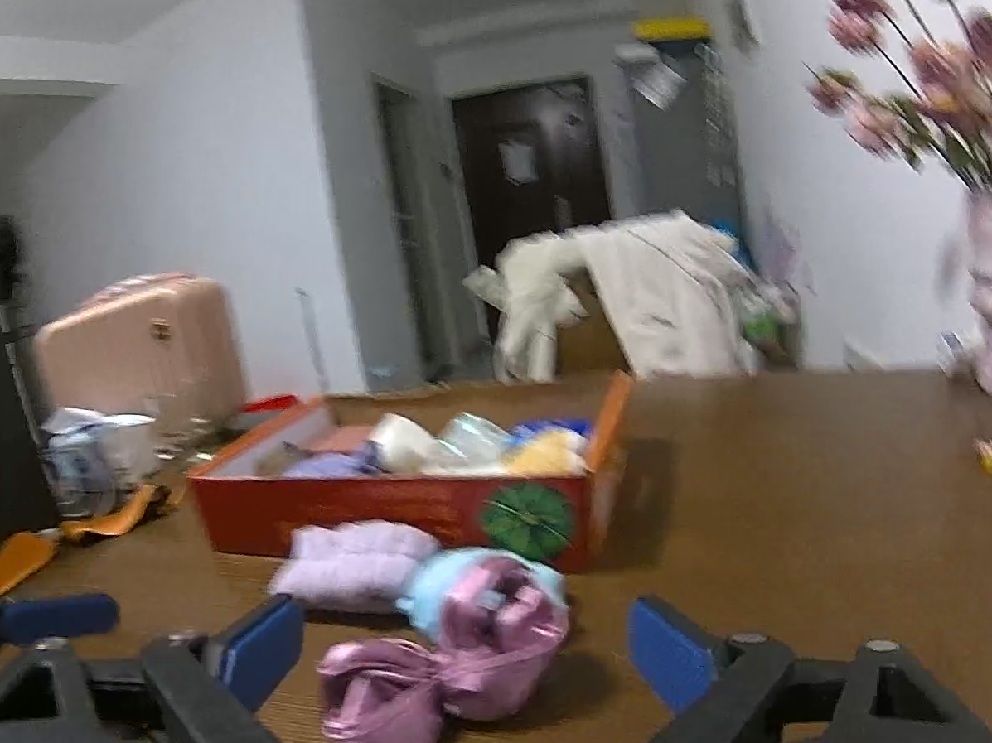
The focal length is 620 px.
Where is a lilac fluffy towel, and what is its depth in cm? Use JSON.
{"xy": [357, 565], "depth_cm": 35.9}
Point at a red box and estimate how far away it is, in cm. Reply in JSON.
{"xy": [555, 520], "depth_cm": 36.5}
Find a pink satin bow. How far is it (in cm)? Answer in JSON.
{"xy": [389, 692], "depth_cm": 25.6}
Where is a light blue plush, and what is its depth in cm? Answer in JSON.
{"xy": [426, 580], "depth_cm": 34.2}
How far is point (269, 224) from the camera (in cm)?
287.7
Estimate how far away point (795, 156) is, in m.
1.591
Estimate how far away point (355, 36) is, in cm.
297.3
